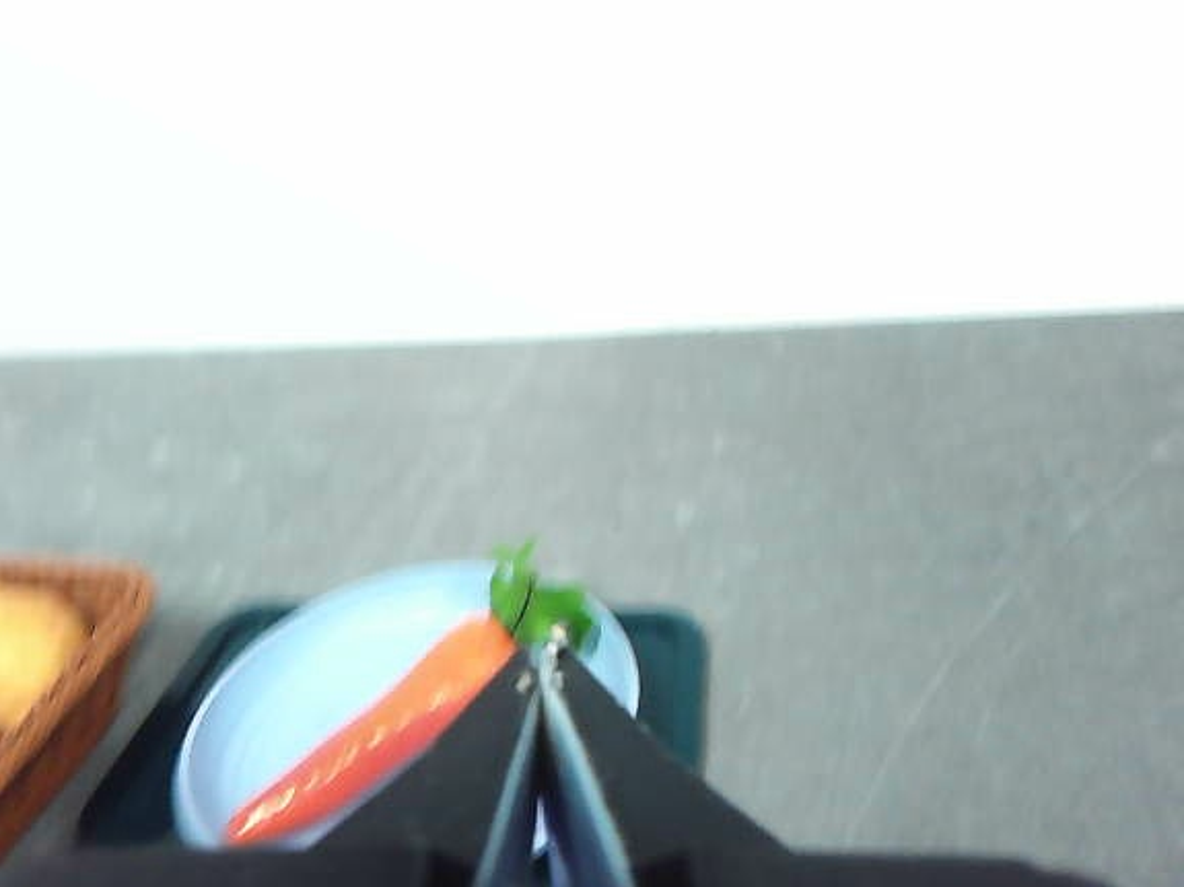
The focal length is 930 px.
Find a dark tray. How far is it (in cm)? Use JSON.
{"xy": [128, 811], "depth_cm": 40.6}
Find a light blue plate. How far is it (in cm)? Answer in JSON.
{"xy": [340, 649], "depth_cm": 46.2}
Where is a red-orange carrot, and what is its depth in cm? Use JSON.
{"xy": [394, 731], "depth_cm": 38.9}
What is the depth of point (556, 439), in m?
0.646
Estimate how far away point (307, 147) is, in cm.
75.4
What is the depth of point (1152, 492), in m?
0.513
